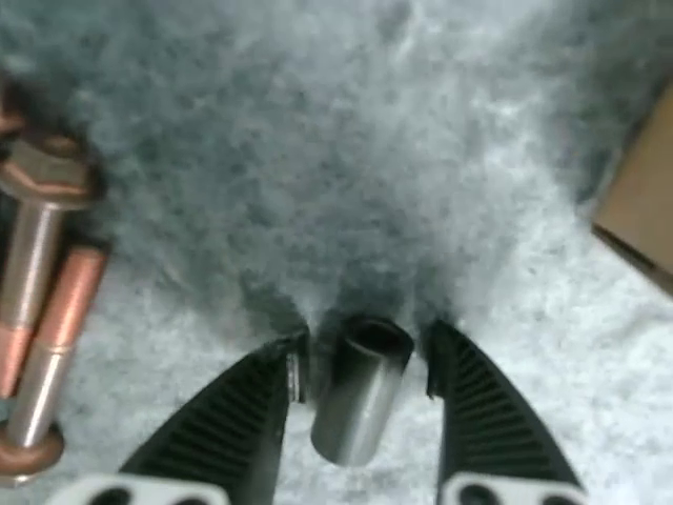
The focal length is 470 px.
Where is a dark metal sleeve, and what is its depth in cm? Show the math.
Pixel: (364, 390)
Edges: (333, 462), (386, 320)
Span in the image = √((386 - 333)² + (462 - 320)²) = 152 px
Physical span ≈ 3.6 cm
Distance = focal length × physical span / span in the image = 470 × 3.6 / 152 = 11.1 cm
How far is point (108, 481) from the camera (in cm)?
6.9
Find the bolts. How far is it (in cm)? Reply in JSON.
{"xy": [65, 312], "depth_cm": 10.6}
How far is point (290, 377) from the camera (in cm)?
10.7
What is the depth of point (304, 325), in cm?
11.2
